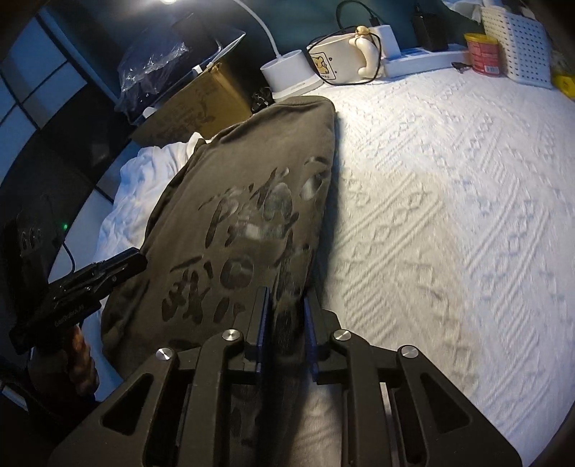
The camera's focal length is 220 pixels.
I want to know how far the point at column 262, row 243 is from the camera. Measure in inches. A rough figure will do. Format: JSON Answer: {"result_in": 6}
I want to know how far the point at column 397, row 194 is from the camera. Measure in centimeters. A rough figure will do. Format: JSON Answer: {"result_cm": 14}
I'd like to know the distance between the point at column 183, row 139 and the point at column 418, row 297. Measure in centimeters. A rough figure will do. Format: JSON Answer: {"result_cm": 47}
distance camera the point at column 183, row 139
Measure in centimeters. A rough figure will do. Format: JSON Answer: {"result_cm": 40}
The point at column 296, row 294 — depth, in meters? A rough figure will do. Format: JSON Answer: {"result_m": 0.11}
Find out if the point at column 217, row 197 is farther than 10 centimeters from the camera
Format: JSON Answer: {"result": true}
